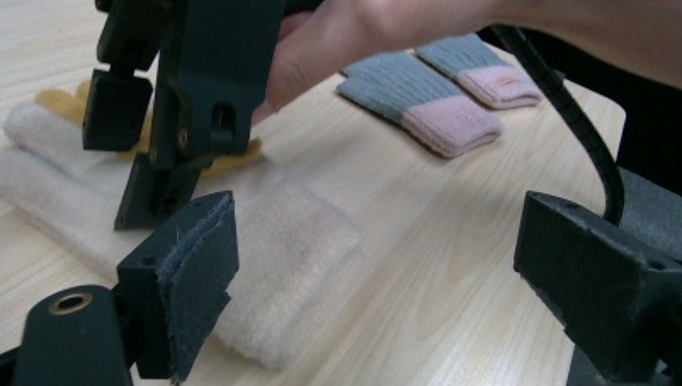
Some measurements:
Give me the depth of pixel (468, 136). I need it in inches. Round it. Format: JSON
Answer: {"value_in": 11}
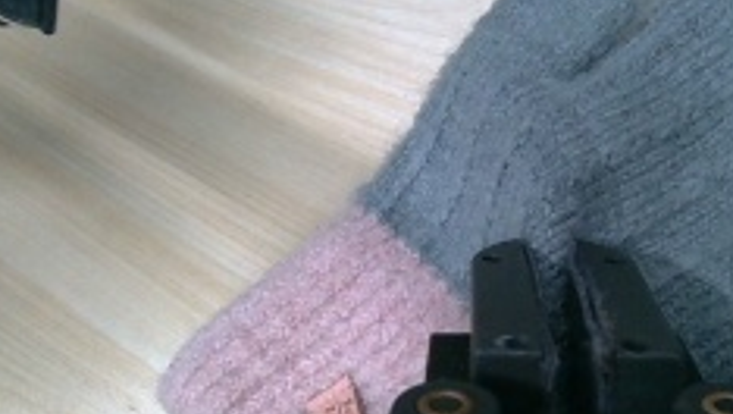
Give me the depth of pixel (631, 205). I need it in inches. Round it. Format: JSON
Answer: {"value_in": 4}
